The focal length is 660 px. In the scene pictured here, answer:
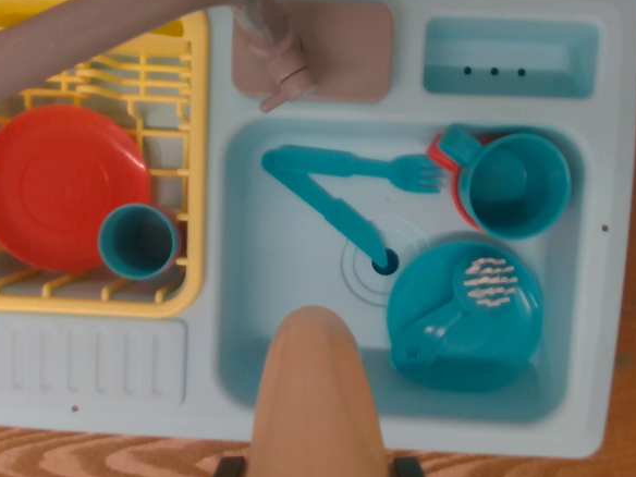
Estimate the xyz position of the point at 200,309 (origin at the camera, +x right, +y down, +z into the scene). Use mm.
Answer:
(-67, 41, 382)

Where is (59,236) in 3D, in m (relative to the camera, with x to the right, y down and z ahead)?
(-0.158, -0.001, 0.411)

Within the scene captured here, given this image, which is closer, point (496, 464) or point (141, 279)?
point (141, 279)

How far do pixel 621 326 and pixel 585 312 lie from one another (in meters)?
0.121

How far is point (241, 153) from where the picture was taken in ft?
1.329

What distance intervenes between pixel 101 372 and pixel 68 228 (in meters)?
0.093

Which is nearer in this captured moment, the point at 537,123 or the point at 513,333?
the point at 537,123

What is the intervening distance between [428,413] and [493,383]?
0.200ft

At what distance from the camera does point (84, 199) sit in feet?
1.368

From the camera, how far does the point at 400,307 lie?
16.89 inches

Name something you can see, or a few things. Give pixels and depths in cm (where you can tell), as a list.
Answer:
- peach detergent bottle (313,411)
- pale blue sink (285,236): 43.9 cm

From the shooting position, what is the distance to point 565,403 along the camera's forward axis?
1.249 feet

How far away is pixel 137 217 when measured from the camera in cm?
39.2

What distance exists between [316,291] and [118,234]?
5.24 inches

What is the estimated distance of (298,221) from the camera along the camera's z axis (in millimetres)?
438

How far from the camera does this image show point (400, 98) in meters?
0.368

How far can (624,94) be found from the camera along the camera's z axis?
365 mm

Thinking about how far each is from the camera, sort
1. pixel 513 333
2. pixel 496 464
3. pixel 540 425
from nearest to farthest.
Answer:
1. pixel 540 425
2. pixel 513 333
3. pixel 496 464
